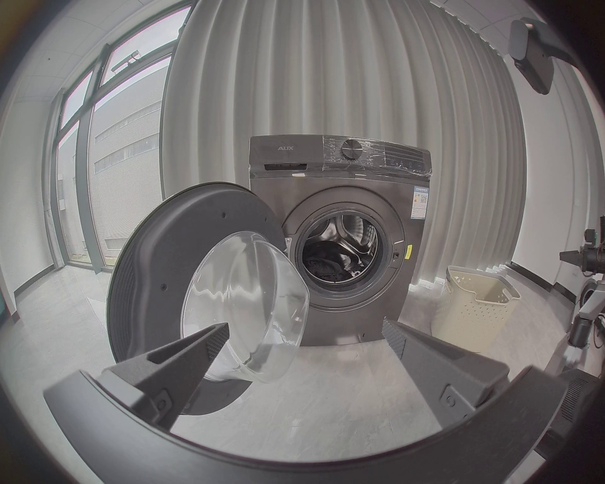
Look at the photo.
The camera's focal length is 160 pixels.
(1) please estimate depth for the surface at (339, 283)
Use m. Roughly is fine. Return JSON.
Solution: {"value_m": 0.64}
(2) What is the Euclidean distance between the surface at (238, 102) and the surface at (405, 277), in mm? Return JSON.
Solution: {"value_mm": 1141}
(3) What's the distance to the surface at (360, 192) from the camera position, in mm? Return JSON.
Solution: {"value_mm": 464}
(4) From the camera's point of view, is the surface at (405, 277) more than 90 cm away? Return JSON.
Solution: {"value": false}
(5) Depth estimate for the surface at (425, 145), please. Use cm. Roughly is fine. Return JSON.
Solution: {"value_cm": 80}
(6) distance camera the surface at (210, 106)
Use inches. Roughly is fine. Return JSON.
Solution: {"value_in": 26}
